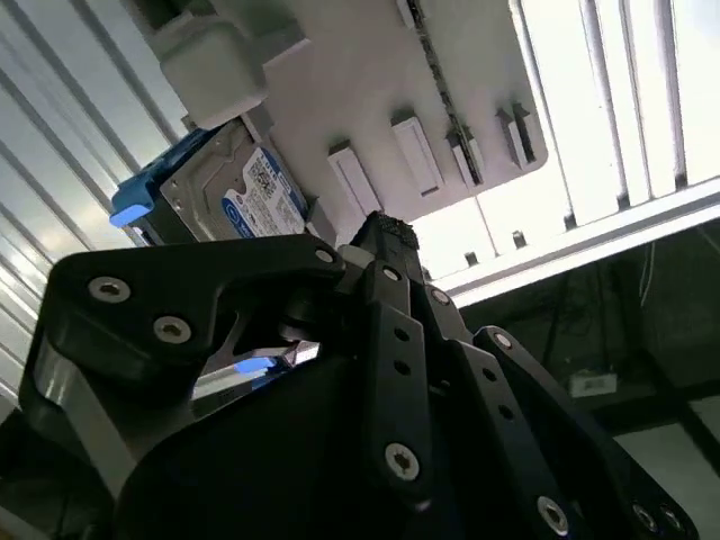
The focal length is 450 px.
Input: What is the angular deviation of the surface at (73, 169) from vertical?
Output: About 90°
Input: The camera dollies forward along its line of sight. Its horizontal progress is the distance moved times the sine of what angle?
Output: About 33°
